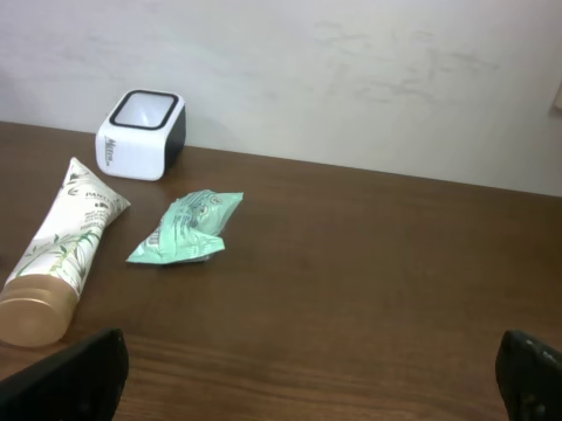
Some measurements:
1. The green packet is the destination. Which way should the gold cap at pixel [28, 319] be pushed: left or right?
Right.
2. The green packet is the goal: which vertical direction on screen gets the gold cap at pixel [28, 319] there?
Up.
